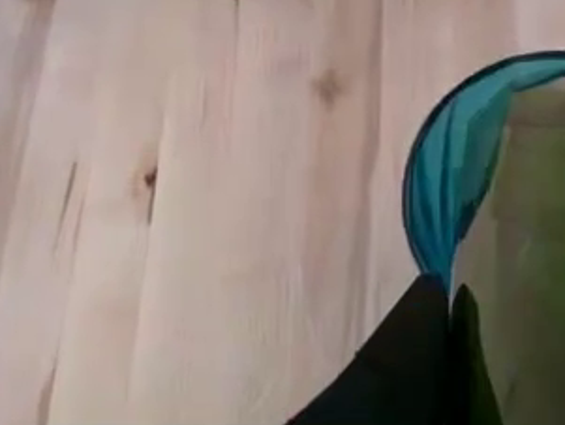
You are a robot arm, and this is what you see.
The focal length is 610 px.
How far into the scene is the spot at pixel <222, 62>, counting from the camera?
=> The distance from the camera to the spot at pixel <222, 62> is 38.9 cm.
Could you estimate how far the spot at pixel <34, 386> is from the camera?
=> In this image, the depth of the spot at pixel <34, 386> is roughly 36.0 cm.
What's the distance from my viewpoint to the spot at pixel <291, 138>?
=> The z-distance from the camera to the spot at pixel <291, 138> is 36.1 cm.
Please determine how far apart the spot at pixel <186, 110> and the spot at pixel <291, 138> are.
=> The 3D distance between the spot at pixel <186, 110> and the spot at pixel <291, 138> comes to 7.0 cm.
So how far away from us is the spot at pixel <355, 104> in this picture?
=> The z-distance from the camera to the spot at pixel <355, 104> is 35.6 cm.
